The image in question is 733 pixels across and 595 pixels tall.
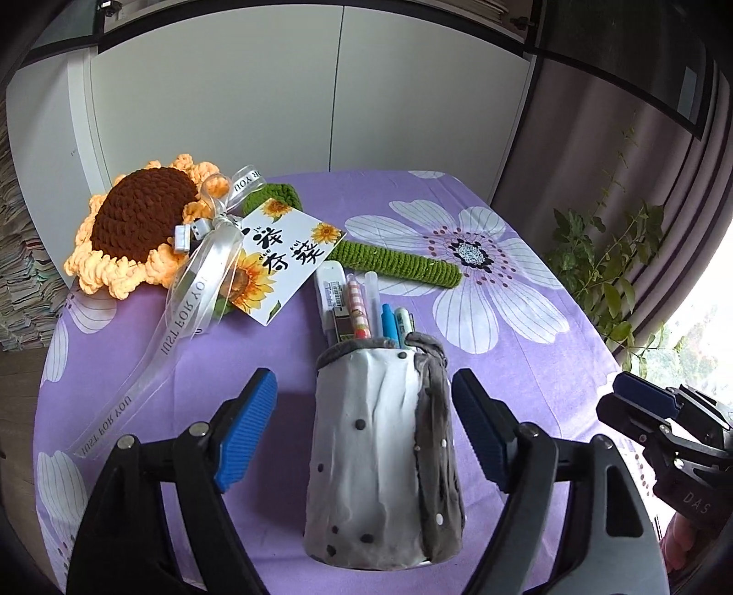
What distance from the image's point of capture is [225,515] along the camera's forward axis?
43 millimetres

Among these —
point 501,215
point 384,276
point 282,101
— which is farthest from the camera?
point 501,215

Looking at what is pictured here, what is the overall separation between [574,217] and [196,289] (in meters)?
0.581

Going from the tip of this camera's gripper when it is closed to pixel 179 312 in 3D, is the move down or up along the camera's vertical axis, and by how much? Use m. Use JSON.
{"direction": "up", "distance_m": 0.026}

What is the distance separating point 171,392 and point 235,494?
8.5 centimetres

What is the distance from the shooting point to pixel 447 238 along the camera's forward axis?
0.998ft

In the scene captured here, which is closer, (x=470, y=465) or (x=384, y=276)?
(x=470, y=465)

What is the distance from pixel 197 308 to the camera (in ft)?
0.547

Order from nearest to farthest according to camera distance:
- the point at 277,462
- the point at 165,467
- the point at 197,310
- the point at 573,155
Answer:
the point at 165,467 → the point at 277,462 → the point at 197,310 → the point at 573,155

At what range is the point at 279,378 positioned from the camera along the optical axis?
177 mm

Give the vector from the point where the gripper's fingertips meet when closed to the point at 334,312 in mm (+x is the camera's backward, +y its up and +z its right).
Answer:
(-66, 26, -23)

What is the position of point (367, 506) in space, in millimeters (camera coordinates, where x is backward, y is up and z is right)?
(-79, -73, 0)

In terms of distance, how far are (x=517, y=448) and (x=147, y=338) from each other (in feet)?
0.830

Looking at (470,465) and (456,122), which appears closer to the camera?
(470,465)

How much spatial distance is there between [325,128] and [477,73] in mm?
404

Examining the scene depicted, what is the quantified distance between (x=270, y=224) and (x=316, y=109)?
0.401 meters

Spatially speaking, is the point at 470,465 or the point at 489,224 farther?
the point at 489,224

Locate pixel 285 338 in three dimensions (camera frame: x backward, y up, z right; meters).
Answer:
(-0.199, -0.028, -0.061)

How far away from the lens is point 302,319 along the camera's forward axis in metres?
0.212

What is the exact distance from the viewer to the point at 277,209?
24.4cm

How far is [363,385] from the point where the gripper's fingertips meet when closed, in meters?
0.019

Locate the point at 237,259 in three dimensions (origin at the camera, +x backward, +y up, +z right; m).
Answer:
(-0.192, 0.029, -0.097)

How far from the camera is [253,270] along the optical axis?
0.668 ft

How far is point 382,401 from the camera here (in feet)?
0.348

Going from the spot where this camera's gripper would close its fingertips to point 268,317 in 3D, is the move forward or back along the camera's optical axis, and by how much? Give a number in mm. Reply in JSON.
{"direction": "forward", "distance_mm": 56}

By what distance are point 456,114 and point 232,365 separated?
2.334 feet

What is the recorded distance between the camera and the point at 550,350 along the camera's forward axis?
8.61 inches
